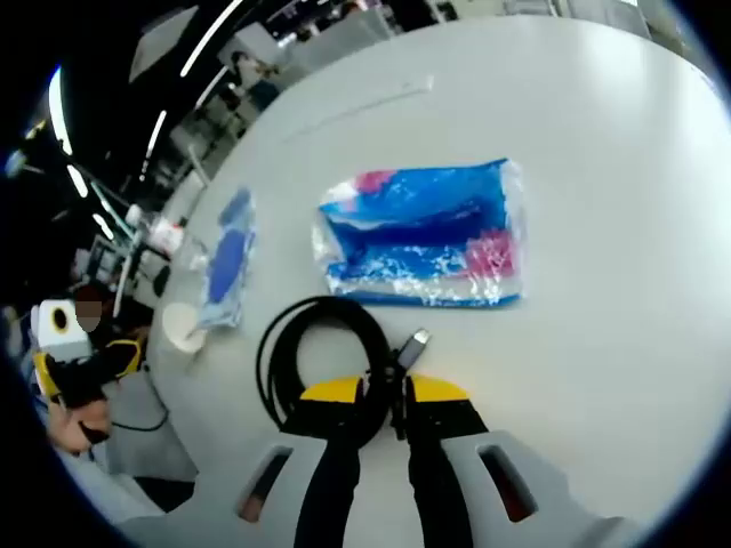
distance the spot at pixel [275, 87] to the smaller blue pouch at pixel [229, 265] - 144.2 inches
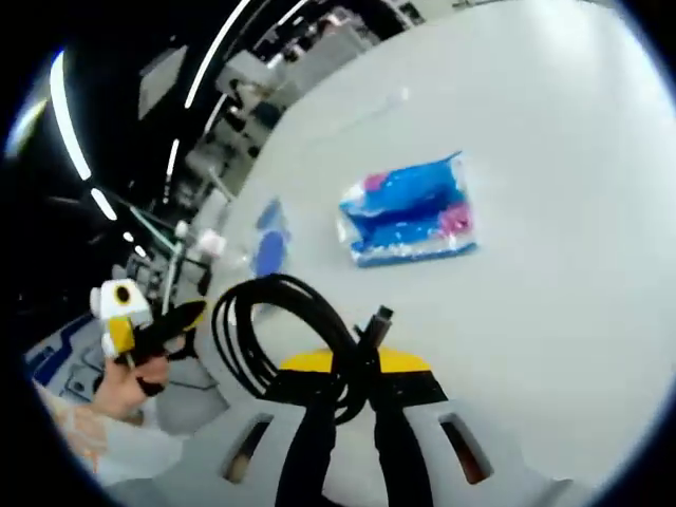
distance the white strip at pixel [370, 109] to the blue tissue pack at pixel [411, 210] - 11.6 inches
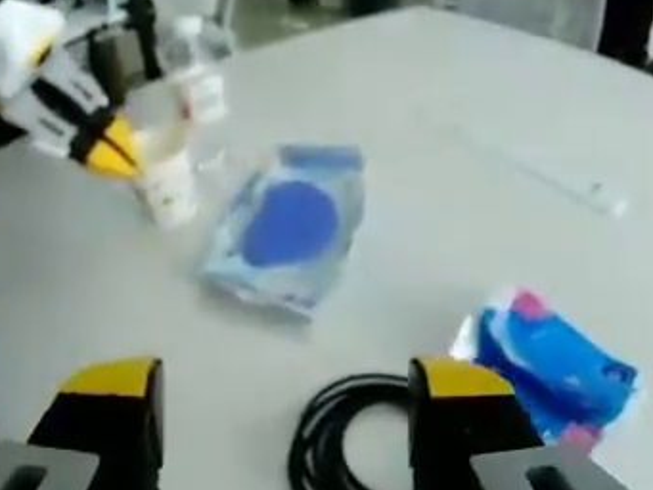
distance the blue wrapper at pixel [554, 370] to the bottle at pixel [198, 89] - 15.9 inches
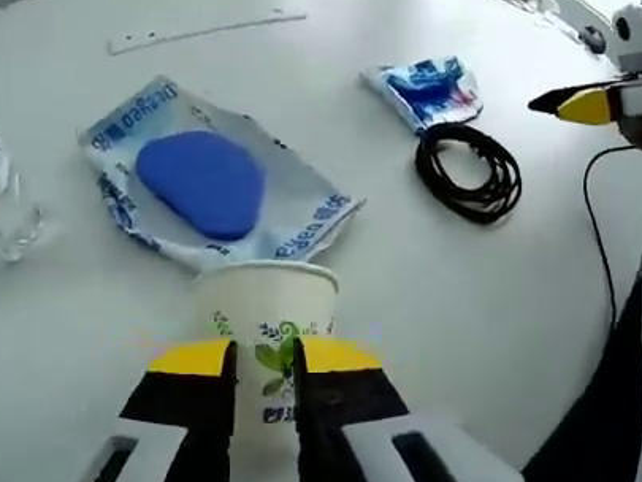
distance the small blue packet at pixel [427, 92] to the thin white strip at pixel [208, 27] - 11.9 inches
